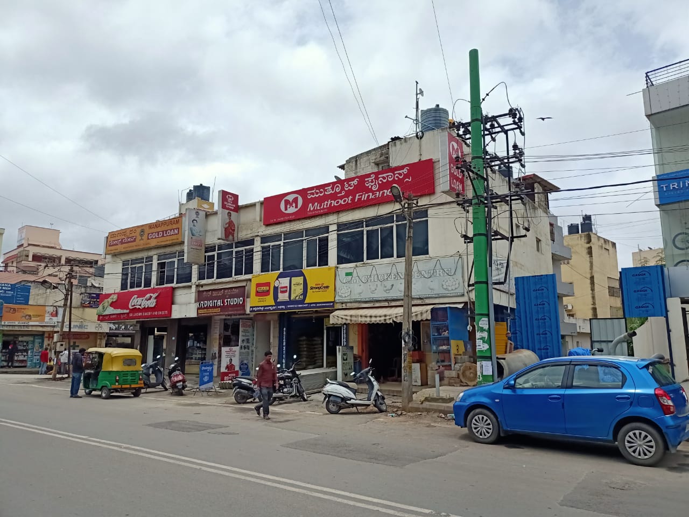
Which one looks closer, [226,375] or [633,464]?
[633,464]

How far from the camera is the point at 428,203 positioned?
1870 cm

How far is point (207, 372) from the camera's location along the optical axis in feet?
63.8

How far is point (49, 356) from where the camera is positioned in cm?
3406

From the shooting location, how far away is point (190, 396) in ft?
61.3

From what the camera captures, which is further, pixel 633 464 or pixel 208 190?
pixel 208 190

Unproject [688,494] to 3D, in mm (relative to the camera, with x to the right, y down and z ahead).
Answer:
(4019, 2760, 6027)

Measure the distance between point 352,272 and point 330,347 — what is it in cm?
412

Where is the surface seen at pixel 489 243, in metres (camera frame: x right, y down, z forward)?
(3.70, -0.38, 13.21)

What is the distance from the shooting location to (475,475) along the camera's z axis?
686 cm

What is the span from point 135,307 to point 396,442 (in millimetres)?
23207

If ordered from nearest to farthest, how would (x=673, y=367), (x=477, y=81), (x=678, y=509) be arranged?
(x=678, y=509)
(x=477, y=81)
(x=673, y=367)

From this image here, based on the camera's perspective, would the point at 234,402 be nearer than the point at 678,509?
No

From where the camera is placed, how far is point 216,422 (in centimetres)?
1200

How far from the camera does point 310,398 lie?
17188 mm

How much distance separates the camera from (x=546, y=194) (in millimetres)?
28562

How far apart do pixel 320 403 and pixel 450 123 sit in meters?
11.7

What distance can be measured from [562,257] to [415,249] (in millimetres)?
14853

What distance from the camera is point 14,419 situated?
11.7 metres

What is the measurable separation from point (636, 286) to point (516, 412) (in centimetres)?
1023

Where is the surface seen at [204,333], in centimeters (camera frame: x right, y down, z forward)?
(-742, 396, 2738)

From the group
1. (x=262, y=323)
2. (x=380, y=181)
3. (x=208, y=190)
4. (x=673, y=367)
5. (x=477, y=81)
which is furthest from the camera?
(x=208, y=190)

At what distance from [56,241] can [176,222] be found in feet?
150
